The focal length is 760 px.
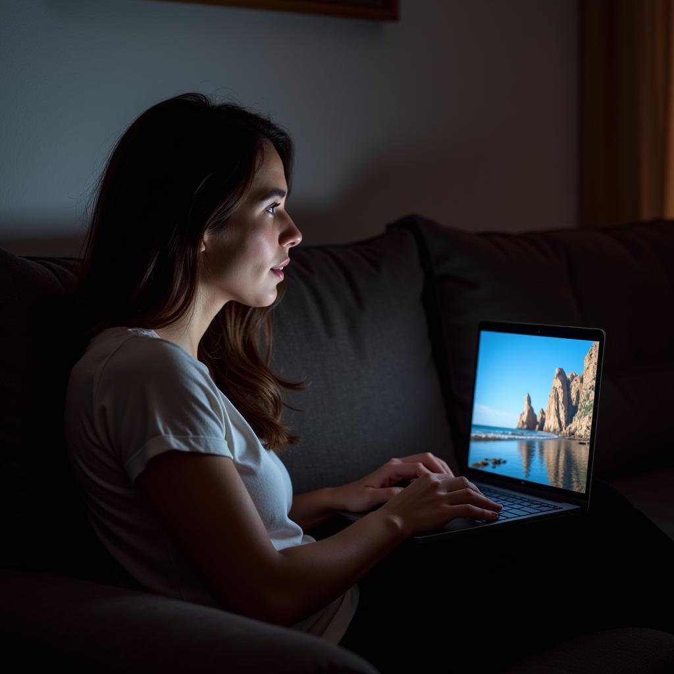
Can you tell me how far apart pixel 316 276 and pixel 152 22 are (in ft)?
2.06

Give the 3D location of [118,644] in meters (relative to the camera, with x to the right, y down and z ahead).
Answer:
(-0.20, 0.28, 0.69)

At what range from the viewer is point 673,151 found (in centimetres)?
221

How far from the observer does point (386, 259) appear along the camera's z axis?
61.4 inches

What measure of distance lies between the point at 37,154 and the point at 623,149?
172 cm

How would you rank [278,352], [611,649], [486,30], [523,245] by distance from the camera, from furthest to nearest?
1. [486,30]
2. [523,245]
3. [278,352]
4. [611,649]

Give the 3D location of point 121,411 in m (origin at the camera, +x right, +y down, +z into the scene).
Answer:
(-0.24, 0.08, 0.86)

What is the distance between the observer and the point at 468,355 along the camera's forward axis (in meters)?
1.58

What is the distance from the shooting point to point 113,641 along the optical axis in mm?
697

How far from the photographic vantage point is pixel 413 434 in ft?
4.87

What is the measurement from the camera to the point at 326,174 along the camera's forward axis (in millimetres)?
1845

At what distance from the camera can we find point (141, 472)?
2.71 ft

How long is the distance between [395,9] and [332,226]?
0.56m

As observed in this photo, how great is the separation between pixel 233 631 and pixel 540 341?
2.58 ft

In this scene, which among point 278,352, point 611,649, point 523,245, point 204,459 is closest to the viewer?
point 204,459

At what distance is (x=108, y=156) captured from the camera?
58.9 inches

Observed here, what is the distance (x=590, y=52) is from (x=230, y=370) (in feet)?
5.61

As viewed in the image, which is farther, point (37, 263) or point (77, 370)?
point (37, 263)

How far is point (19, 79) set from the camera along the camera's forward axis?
1386mm

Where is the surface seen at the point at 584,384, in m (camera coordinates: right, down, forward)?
(0.39, 0.07, 1.19)

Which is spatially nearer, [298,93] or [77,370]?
[77,370]

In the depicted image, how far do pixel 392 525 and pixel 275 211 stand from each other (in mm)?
492

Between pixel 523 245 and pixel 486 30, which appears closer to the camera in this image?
pixel 523 245
